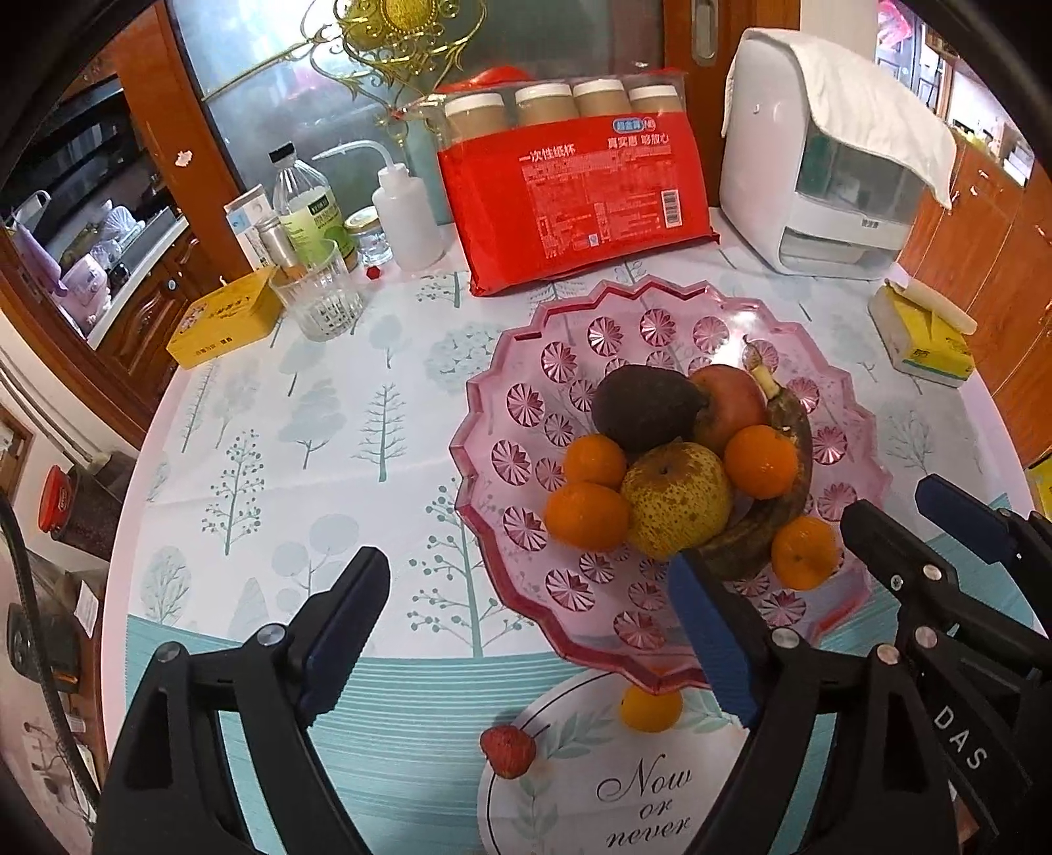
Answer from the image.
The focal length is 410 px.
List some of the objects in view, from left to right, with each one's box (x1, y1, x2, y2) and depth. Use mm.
- yellow box: [167, 266, 283, 368]; 381 mm
- clear drinking glass: [271, 240, 364, 341]; 362 mm
- white plastic squeeze bottle: [372, 163, 445, 272]; 406 mm
- red paper cup package: [407, 72, 717, 295]; 305 mm
- pink glass fruit bowl: [450, 278, 891, 692]; 194 mm
- red strawberry: [479, 725, 537, 779]; 171 mm
- orange tangerine: [544, 482, 630, 552]; 202 mm
- orange tangerine: [563, 433, 627, 490]; 236 mm
- dark avocado: [592, 364, 704, 454]; 228 mm
- red apple: [689, 364, 768, 456]; 227 mm
- brown banana: [695, 364, 813, 581]; 192 mm
- orange tangerine: [723, 425, 799, 499]; 193 mm
- orange tangerine: [771, 516, 840, 591]; 166 mm

